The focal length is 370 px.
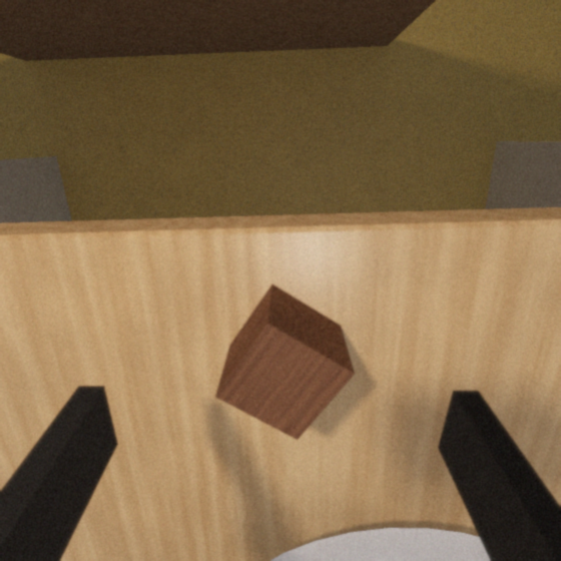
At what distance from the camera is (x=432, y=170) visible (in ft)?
3.352

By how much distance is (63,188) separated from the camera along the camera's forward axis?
41.53 inches

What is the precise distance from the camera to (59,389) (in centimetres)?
18.2

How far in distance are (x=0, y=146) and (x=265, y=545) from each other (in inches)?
48.41

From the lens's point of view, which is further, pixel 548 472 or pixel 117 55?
pixel 117 55

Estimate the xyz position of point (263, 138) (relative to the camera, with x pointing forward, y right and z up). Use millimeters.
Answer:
(999, -45, 387)

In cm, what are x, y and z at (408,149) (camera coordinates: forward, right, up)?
(100.3, 35.0, 35.8)

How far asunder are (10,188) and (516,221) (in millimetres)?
1028

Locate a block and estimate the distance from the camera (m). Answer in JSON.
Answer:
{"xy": [286, 364], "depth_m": 0.131}

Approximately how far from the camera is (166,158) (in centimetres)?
102.3

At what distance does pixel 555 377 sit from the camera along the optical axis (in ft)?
0.573

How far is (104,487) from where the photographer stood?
0.675 feet

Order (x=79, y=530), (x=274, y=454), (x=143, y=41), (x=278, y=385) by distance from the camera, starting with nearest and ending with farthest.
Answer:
1. (x=278, y=385)
2. (x=274, y=454)
3. (x=79, y=530)
4. (x=143, y=41)

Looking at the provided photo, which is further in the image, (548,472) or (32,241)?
(548,472)

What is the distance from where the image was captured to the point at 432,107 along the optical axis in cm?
96.5

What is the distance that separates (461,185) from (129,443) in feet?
3.566

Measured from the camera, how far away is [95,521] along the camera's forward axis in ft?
0.709

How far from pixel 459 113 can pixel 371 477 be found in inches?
40.75
